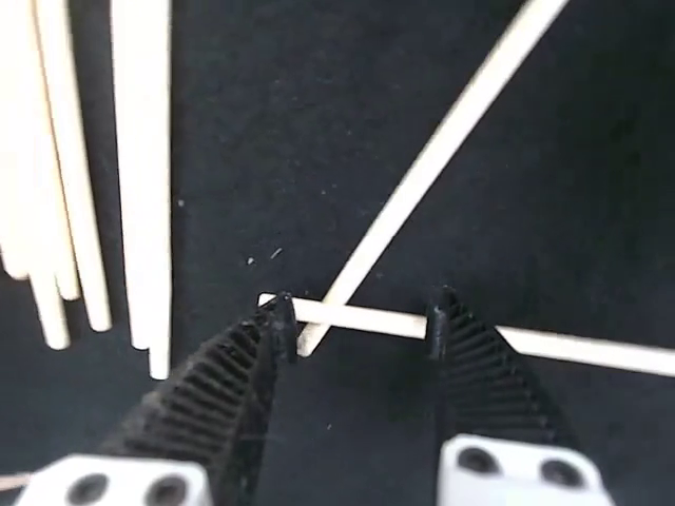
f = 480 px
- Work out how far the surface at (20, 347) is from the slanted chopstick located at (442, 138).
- My estimate is 13.9 cm.
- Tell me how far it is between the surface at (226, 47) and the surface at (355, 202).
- About 5.0 cm, straight-line.
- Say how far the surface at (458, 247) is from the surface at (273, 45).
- About 7.3 cm.
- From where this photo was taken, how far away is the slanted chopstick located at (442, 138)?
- Close to 12.5 cm.
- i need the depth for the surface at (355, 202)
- I'd say 13.0 cm.
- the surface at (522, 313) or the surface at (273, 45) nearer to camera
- The closer one is the surface at (273, 45).
